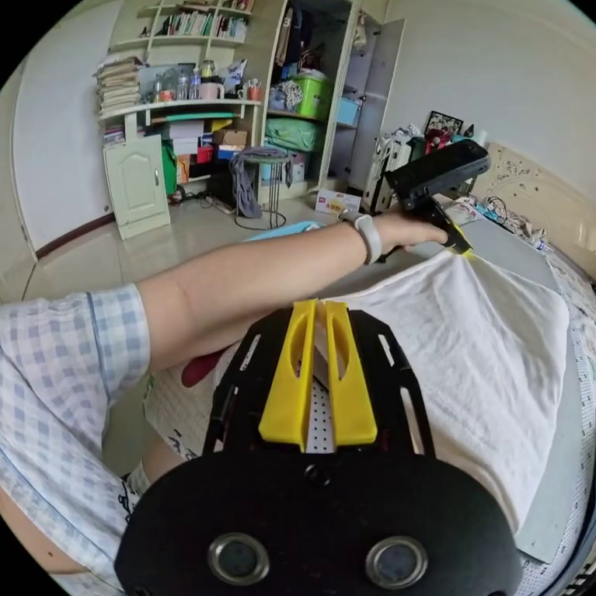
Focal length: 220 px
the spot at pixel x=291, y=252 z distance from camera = 21 cm
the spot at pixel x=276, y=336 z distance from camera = 10 cm
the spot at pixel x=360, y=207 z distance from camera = 190 cm
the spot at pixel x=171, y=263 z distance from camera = 120 cm
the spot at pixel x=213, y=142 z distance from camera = 163 cm
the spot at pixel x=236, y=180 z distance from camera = 146 cm
